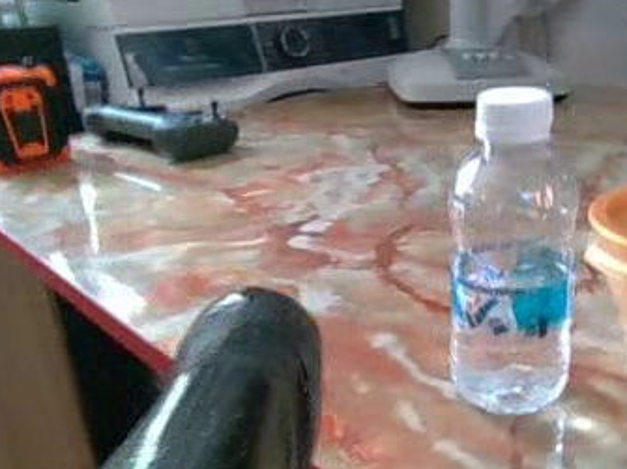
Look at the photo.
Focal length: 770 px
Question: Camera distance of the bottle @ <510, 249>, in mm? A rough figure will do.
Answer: 300 mm

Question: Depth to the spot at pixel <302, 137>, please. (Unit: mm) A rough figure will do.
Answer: 877 mm

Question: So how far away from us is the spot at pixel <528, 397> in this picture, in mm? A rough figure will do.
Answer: 322 mm

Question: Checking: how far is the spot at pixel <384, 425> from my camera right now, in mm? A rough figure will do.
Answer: 330 mm

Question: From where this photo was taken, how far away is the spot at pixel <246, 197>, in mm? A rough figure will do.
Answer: 671 mm

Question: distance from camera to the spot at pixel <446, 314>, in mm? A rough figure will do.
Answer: 423 mm

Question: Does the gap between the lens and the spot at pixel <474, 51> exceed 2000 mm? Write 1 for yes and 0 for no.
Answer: 0

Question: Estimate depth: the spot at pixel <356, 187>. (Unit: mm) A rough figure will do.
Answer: 669 mm

